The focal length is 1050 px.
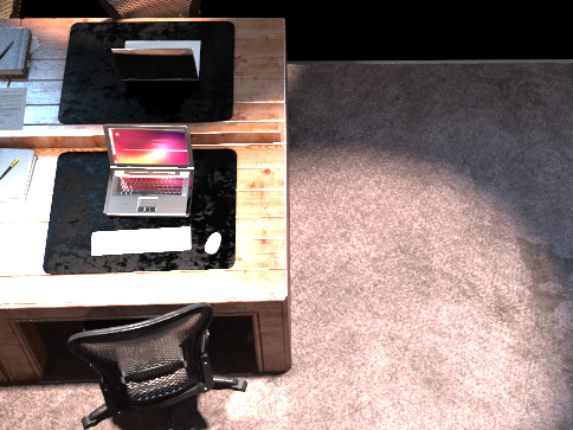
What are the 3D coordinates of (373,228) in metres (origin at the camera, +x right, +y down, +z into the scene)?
(0.48, 0.07, 5.78)

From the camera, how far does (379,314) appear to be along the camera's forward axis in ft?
18.0

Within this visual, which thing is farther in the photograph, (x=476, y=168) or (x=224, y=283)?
(x=476, y=168)

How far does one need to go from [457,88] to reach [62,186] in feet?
8.26

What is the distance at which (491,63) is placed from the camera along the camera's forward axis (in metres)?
6.45

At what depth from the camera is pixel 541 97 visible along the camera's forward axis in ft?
20.6

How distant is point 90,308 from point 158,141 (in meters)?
0.83

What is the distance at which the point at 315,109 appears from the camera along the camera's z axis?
6.28m

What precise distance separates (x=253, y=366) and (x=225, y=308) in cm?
66

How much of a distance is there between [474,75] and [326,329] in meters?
1.99

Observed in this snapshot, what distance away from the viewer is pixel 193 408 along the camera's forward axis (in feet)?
17.1

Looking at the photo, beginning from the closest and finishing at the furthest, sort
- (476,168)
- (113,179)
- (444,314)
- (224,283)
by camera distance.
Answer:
1. (224,283)
2. (113,179)
3. (444,314)
4. (476,168)

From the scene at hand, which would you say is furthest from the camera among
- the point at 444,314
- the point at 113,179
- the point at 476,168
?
the point at 476,168

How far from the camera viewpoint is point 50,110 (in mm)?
5353

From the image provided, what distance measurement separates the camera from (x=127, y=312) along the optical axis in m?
4.79

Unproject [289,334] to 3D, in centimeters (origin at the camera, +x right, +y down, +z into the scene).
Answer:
(2, 57, 503)

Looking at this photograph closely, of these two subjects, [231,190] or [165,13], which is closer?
[231,190]

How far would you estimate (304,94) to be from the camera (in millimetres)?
6341

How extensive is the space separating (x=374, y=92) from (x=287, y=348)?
193 cm

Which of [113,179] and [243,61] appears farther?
[243,61]

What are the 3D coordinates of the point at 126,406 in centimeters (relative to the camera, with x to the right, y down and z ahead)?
(-70, 85, 477)

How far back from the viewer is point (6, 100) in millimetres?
5398

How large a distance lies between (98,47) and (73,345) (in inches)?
72.6
